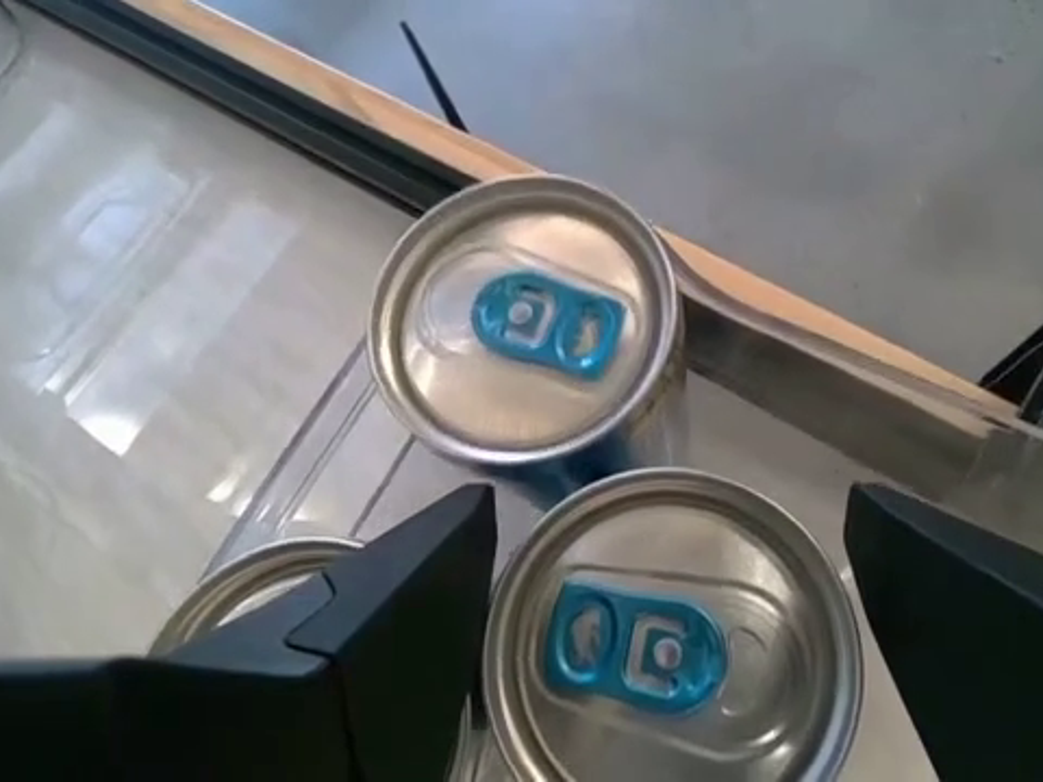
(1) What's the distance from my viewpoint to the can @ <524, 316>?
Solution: approximately 11.1cm
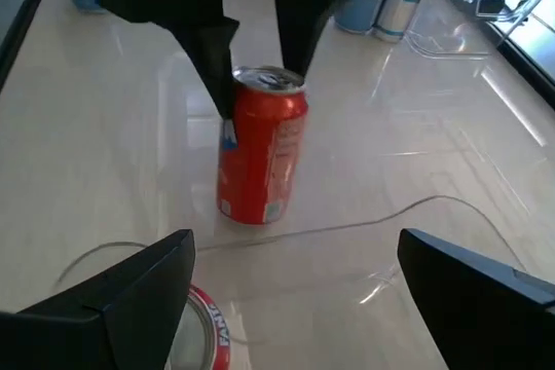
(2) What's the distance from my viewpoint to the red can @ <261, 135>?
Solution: approximately 23.1cm
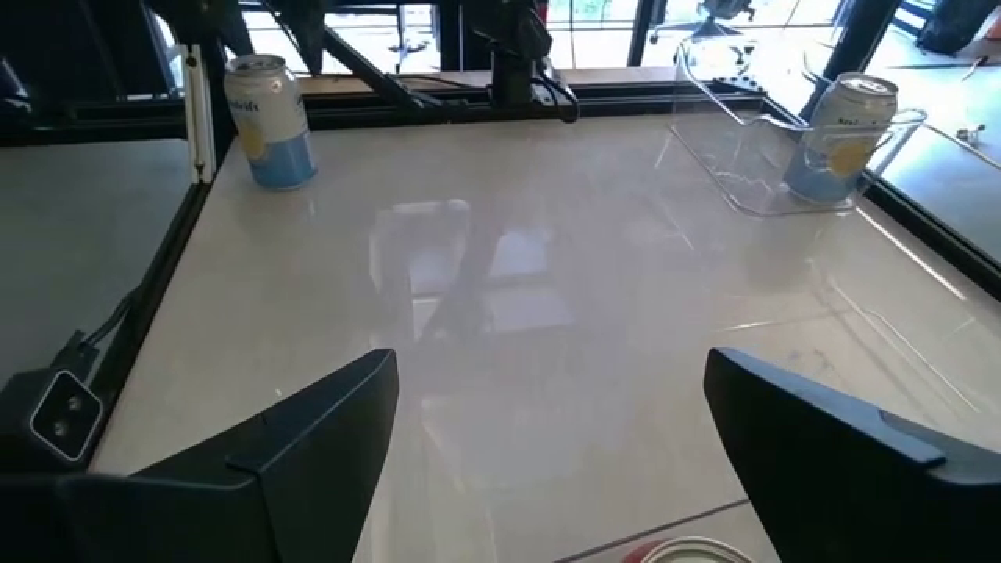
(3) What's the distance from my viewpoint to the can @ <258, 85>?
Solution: approximately 46.3cm
